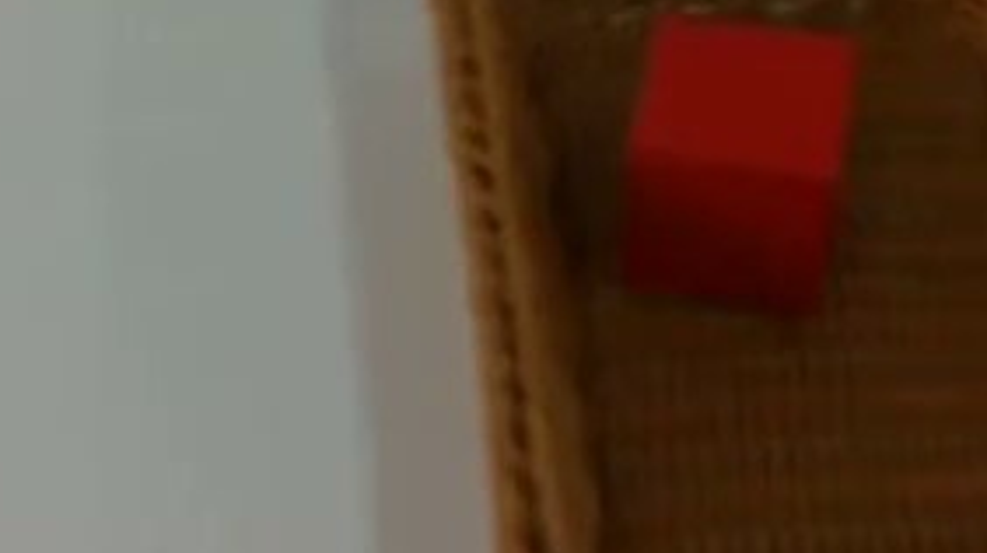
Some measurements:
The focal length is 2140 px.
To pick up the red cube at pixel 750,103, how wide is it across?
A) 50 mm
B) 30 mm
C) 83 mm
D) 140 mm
A
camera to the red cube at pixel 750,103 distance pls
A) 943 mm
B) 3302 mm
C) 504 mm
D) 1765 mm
C
